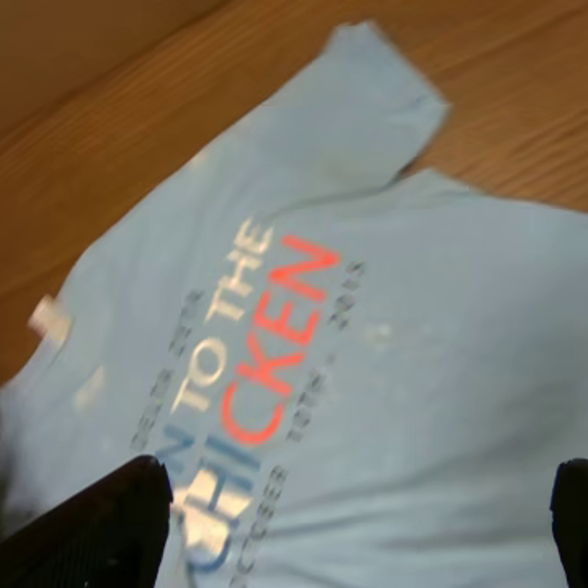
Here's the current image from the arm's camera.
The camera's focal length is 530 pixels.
In which direction and by how much should the end effector translate sideways to align with the T-shirt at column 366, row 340, in cm? Return JSON. Count right as positive.
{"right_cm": 0.4}
How deep is the T-shirt relative to the fingertips, in the gripper's pointing direction, in cm? Return JSON.
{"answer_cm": 32.7}
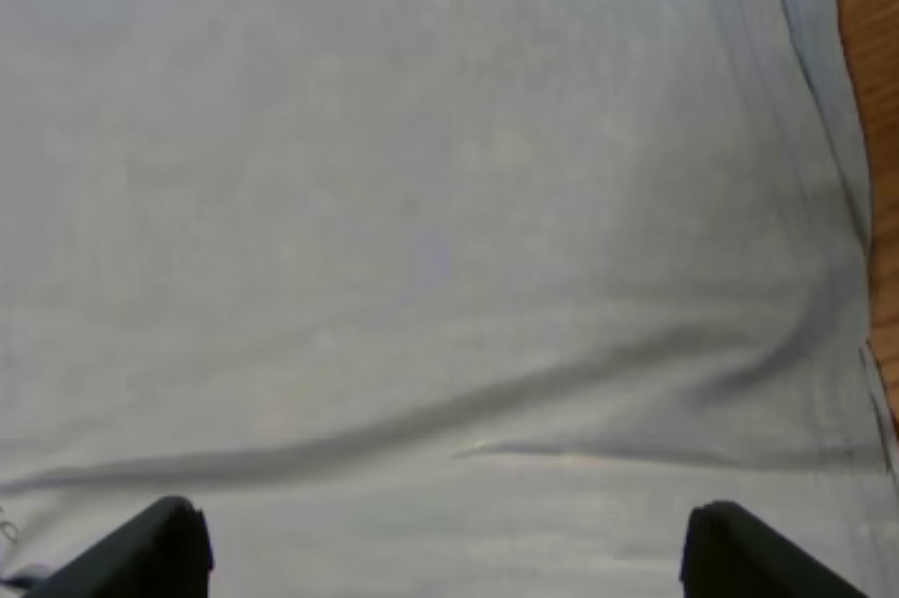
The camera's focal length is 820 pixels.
In which direction and by how much should the end effector translate sideways to align with the T-shirt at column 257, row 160, in cm? Return JSON. Count right as positive.
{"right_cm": -6.3}
How deep is the T-shirt relative to the fingertips, in the gripper's pointing direction, in cm? Return JSON.
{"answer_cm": 18.8}
